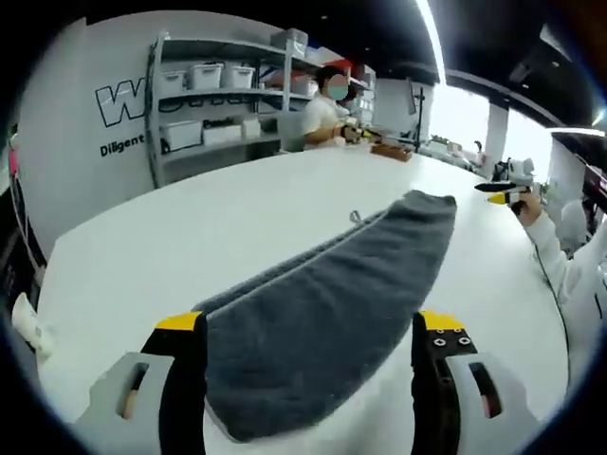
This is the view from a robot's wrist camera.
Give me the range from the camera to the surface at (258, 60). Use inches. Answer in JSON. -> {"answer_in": 78.8}
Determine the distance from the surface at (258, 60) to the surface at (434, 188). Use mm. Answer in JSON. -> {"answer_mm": 2783}
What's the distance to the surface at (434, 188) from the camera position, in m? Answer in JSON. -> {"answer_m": 0.686}
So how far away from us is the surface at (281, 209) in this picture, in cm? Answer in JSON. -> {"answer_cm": 43.2}
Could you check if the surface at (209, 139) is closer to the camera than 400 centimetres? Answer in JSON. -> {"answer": true}
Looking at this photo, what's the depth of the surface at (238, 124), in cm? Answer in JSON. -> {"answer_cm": 221.2}
